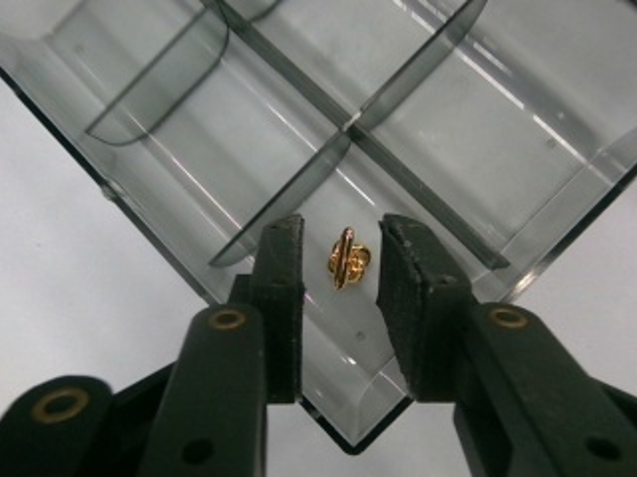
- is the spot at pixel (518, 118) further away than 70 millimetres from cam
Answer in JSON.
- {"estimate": true}
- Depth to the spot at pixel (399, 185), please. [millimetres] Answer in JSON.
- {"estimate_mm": 144}
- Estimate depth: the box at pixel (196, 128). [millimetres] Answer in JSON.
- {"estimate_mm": 155}
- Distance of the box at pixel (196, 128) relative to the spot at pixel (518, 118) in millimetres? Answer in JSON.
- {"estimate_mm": 111}
